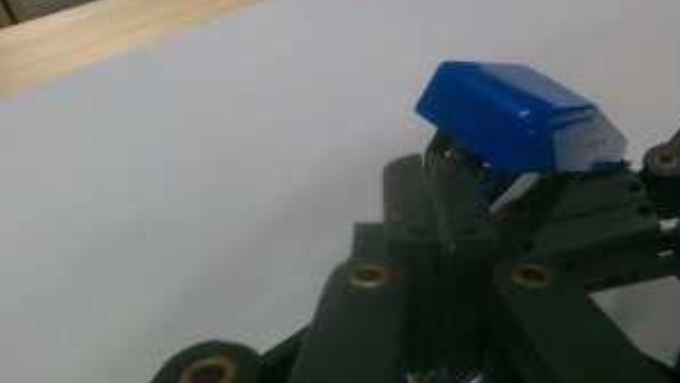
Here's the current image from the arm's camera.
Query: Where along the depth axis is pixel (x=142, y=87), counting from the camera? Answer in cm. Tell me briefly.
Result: 24 centimetres, roughly.
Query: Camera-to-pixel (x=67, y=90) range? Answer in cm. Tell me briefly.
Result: I'd say 23 centimetres.
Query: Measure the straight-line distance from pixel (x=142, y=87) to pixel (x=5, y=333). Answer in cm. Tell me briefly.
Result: About 12 centimetres apart.
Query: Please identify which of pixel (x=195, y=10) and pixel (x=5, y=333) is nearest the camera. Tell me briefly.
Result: That's pixel (x=5, y=333).
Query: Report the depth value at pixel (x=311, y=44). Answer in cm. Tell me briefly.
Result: Looks like 26 centimetres.
